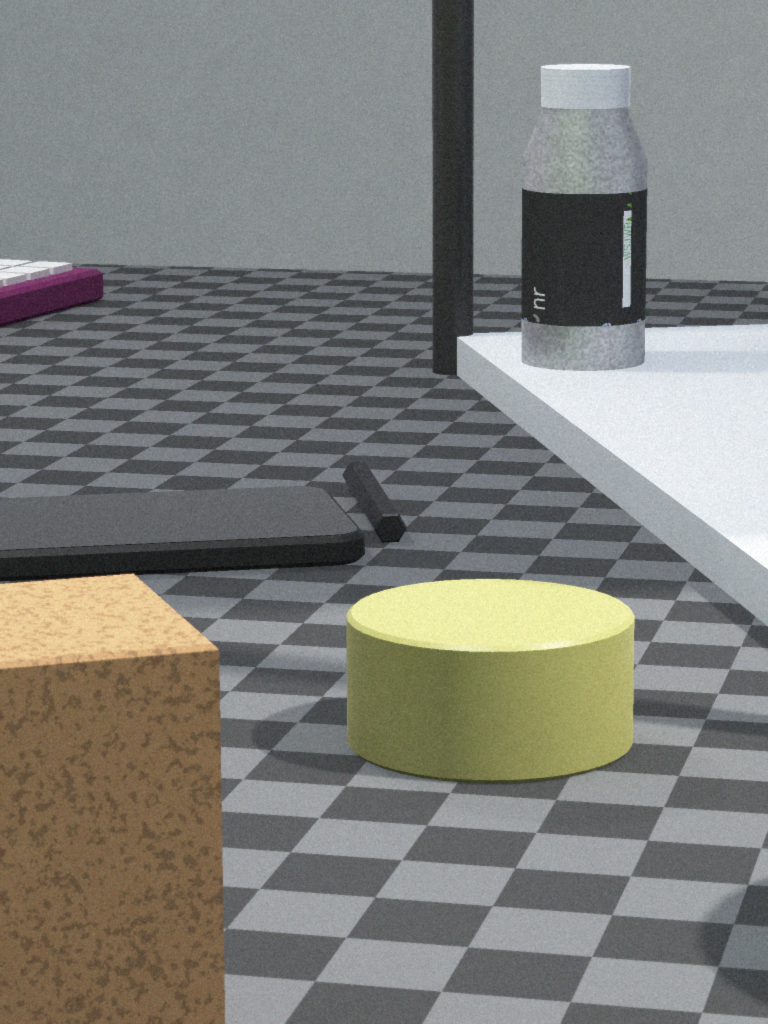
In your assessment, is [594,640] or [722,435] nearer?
[594,640]

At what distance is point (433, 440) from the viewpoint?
968 mm

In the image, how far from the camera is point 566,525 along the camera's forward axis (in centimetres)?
84.1

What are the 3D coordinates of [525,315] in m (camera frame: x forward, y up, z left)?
(1.025, 0.067, -0.048)

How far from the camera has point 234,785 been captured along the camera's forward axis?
602 millimetres

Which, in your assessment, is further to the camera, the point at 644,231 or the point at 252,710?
the point at 644,231

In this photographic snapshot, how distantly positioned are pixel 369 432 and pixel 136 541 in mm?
209

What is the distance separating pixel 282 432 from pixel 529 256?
10.8cm

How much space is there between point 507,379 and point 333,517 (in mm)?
208

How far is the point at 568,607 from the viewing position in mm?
628

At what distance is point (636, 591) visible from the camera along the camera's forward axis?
2.504 ft

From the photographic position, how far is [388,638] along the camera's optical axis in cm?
60.5

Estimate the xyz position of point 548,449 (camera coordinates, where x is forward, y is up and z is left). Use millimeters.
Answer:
(952, 20, -52)

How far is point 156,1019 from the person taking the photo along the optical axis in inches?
16.89

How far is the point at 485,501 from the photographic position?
2.865 ft

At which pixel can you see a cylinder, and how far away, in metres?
(490, 680), 0.597 metres

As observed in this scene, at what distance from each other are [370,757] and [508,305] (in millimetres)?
670

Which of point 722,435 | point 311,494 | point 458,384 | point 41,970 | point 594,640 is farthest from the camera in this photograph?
point 458,384
